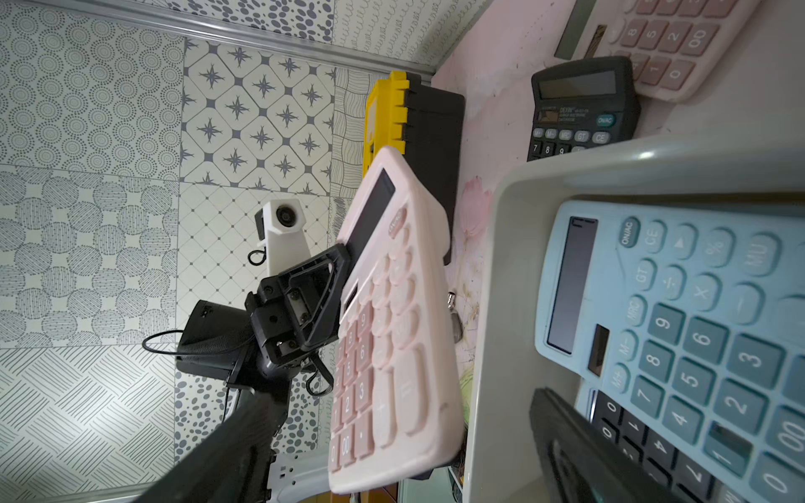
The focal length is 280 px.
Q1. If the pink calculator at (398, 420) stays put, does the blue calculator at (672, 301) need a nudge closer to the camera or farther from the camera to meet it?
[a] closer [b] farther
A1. a

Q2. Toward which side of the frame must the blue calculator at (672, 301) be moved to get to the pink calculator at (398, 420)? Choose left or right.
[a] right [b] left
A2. b

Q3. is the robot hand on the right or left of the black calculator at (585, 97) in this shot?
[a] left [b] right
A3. a

